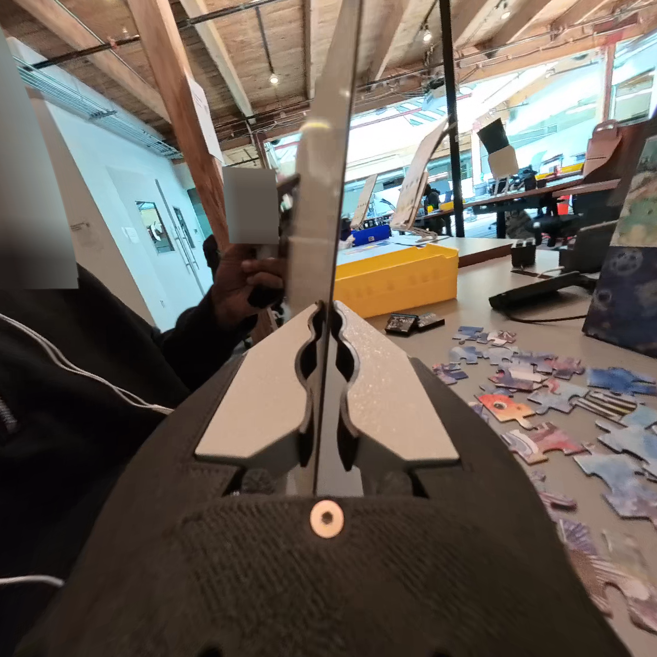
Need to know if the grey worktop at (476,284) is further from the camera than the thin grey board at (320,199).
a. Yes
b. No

a

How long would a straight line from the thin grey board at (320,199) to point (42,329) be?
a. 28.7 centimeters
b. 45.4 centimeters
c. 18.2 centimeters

a

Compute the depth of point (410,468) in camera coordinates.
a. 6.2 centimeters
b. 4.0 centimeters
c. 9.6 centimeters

a

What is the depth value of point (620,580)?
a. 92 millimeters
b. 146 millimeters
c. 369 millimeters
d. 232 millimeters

b

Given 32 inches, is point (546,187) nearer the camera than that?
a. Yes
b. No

b

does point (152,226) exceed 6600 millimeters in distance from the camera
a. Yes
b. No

b

